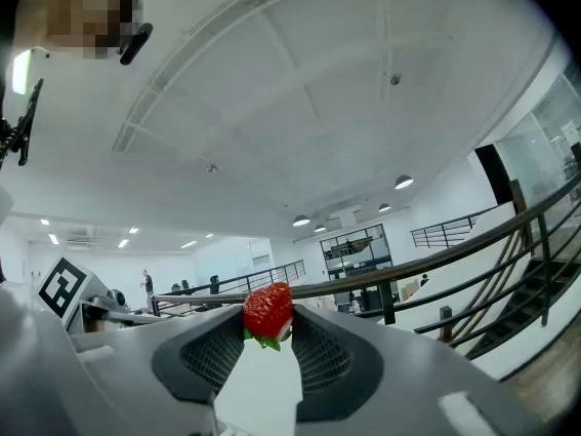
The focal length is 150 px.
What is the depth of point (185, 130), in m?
2.216
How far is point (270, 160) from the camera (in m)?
3.492
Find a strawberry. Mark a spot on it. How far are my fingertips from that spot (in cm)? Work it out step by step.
Where the fingertips would meet: pixel (260, 304), depth ≈ 10.7 cm
Strawberry: pixel (270, 310), depth ≈ 7.6 cm
Forward = object depth - fingertip depth = 7.6 - 10.7 = -3.1 cm
Right of the fingertips ≈ 0.7 cm
Down from the fingertips ≈ -1.1 cm
Total distance = √(forward² + right² + down²) = √((-3.1)² + 0.7² + (-1.1)²) = 3.4 cm
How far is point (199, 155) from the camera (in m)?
2.777
